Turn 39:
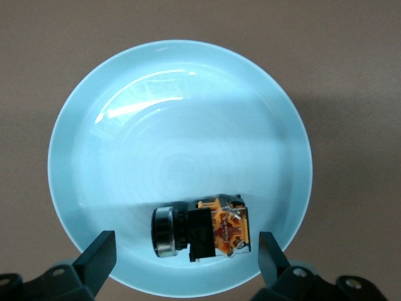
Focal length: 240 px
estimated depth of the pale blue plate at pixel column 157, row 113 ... 0.18 m
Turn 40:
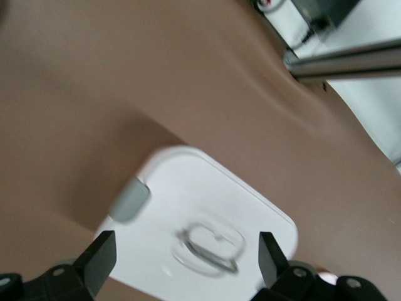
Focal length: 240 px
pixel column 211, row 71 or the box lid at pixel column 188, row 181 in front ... the box lid at pixel column 188, row 181
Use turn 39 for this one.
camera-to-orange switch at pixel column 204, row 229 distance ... 0.16 m
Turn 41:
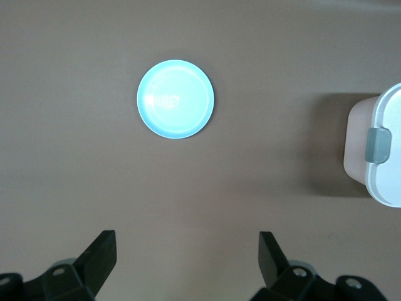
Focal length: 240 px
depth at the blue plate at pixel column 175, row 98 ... 0.59 m
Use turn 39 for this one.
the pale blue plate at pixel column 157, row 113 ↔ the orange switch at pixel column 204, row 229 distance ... 0.09 m
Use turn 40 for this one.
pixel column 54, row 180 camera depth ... 0.45 m
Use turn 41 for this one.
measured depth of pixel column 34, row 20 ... 0.58 m
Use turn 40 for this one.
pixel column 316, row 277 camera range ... 0.11 m
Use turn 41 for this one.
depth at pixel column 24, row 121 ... 0.61 m
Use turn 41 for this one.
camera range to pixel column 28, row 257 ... 0.66 m
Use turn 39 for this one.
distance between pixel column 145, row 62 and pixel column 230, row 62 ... 0.06 m
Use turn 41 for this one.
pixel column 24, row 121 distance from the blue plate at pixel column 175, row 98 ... 0.39 m
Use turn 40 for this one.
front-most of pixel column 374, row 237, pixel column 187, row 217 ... pixel column 187, row 217
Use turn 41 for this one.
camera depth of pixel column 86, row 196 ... 0.64 m
